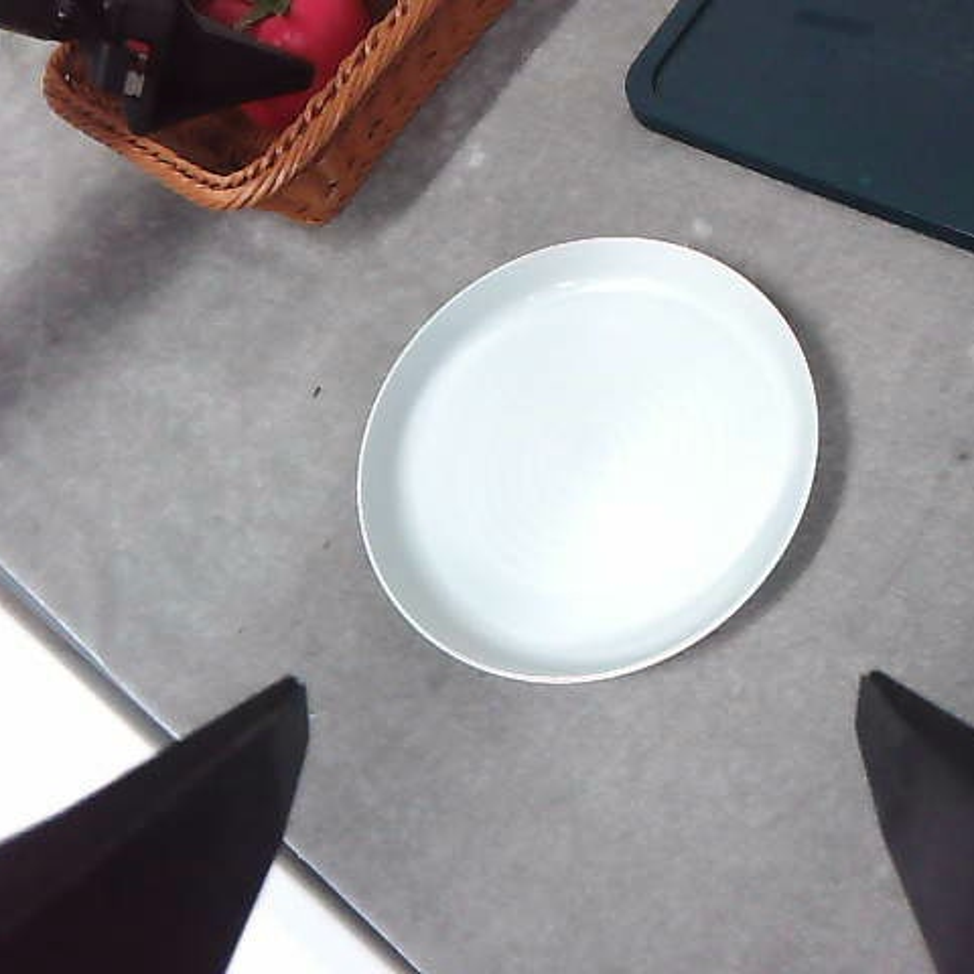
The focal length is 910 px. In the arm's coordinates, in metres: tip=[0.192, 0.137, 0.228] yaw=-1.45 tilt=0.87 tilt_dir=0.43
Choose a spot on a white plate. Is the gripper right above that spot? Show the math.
White plate: pixel (591, 441)
Spot straight below the gripper: (792, 837)
Offset right in the picture ≈ -0.064 m
Offset up in the picture ≈ 0.150 m
Picture right, in the arm's axes = (cos(yaw), sin(yaw)) = (cos(-1.45), sin(-1.45)) = (0.121, -0.993)
Picture up, in the arm's axes = (-sin(yaw), cos(yaw)) = (0.993, 0.121)
Move = offset right * picture right + offset up * picture up = -0.064 * (0.121, -0.993) + 0.150 * (0.993, 0.121) = (0.141, 0.082) m
Goal = tip + move = (0.192, 0.137) + (0.141, 0.082) = (0.333, 0.219) m
Length of the move = sqrt(0.141^2 + 0.082^2) = 0.163 m
Lined up (within 0.02 m)? 0.163 >= 0.02, so no
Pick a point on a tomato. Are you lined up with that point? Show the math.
Tomato: pixel (319, 31)
Spot straight below the gripper: (792, 837)
Offset right in the picture ≈ -0.180 m
Offset up in the picture ≈ 0.357 m
Picture right, in the arm's axes = (cos(yaw), sin(yaw)) = (cos(-1.45), sin(-1.45)) = (0.121, -0.993)
Picture up, in the arm's axes = (-sin(yaw), cos(yaw)) = (0.993, 0.121)
Move = offset right * picture right + offset up * picture up = -0.180 * (0.121, -0.993) + 0.357 * (0.993, 0.121) = (0.333, 0.222) m
Goal = tip + move = (0.192, 0.137) + (0.333, 0.222) = (0.525, 0.359) m
Length of the move = sqrt(0.333^2 + 0.222^2) = 0.400 m
Lined up (within 0.02 m)? 0.400 >= 0.02, so no
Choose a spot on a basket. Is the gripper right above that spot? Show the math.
Basket: pixel (303, 171)
Spot straight below the gripper: (792, 837)
Offset right in the picture ≈ -0.185 m
Offset up in the picture ≈ 0.280 m
Picture right, in the arm's axes = (cos(yaw), sin(yaw)) = (cos(-1.45), sin(-1.45)) = (0.121, -0.993)
Picture up, in the arm's axes = (-sin(yaw), cos(yaw)) = (0.993, 0.121)
Move = offset right * picture right + offset up * picture up = -0.185 * (0.121, -0.993) + 0.280 * (0.993, 0.121) = (0.256, 0.218) m
Goal = tip + move = (0.192, 0.137) + (0.256, 0.218) = (0.448, 0.355) m
Length of the move = sqrt(0.256^2 + 0.218^2) = 0.336 m
Lined up (within 0.02 m)? 0.336 >= 0.02, so no
